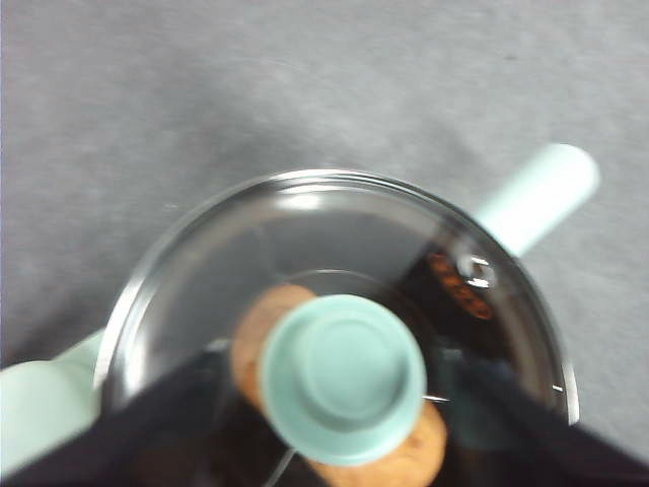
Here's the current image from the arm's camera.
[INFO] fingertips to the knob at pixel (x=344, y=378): 7 millimeters
